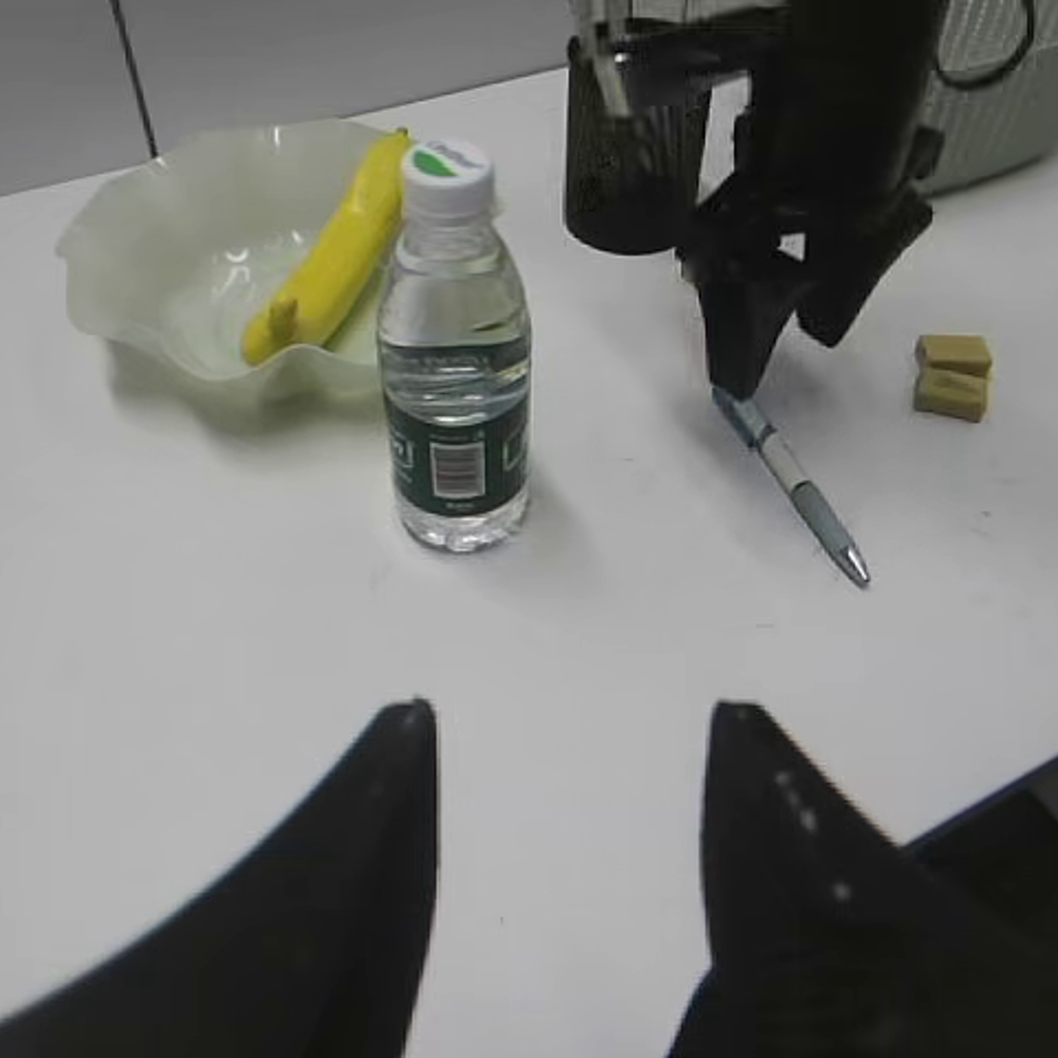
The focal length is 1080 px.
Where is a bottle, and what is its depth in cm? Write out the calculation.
Position in the image: (452, 320)
Opposite edges: (380, 347), (530, 347)
Span in pixels = 530 - 380 = 150 px
Real span ~ 5.5 cm
Distance from the camera = focal length * real span / span in pixels = 1080 * 5.5 / 150 = 39.6 cm
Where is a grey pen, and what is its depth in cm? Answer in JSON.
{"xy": [748, 419], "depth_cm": 50.8}
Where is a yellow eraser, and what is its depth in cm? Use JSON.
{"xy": [953, 395], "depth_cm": 52.1}
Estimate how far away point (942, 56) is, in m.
0.741
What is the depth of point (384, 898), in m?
0.090
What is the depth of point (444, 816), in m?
0.379
